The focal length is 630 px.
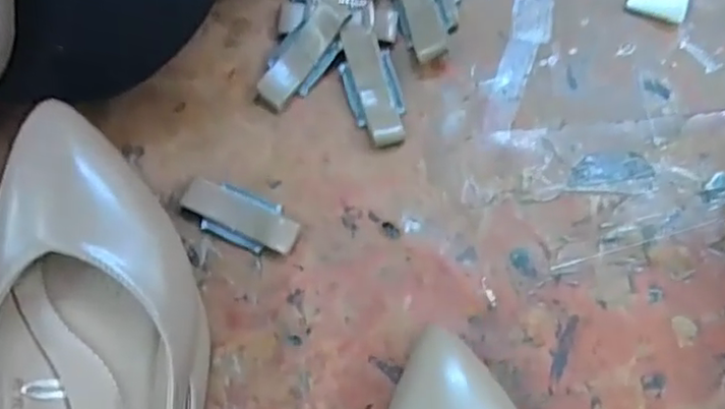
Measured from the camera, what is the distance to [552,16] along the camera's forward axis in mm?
367

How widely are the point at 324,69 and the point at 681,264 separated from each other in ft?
0.732

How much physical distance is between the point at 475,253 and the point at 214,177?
151 millimetres

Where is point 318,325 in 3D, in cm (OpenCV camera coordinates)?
(-2.3, 6.5, 33.8)

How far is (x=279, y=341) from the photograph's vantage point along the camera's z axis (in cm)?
33.8

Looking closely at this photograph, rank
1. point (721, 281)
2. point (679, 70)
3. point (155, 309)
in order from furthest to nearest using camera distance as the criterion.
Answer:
point (679, 70) → point (721, 281) → point (155, 309)

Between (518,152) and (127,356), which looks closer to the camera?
(127,356)

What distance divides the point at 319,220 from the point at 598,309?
0.519ft

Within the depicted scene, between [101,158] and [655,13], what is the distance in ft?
0.994

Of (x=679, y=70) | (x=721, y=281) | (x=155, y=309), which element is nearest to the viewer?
(x=155, y=309)

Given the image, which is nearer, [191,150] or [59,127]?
[59,127]

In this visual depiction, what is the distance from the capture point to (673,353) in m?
0.313

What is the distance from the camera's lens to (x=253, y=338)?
1.116 ft

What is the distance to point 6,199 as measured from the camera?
0.956 ft

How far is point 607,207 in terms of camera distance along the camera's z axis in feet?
1.103

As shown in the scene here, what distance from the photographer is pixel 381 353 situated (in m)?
0.332

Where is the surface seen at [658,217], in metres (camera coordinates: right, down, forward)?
(0.161, 0.007, 0.331)

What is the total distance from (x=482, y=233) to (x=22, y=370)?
0.761 feet

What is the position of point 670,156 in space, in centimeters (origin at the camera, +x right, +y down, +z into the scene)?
(17.1, -2.7, 34.0)

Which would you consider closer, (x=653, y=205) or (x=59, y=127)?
(x=59, y=127)

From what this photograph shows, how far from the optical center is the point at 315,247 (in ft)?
1.141

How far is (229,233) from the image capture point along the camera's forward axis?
35.1cm

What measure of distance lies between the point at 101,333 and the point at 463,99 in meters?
0.224
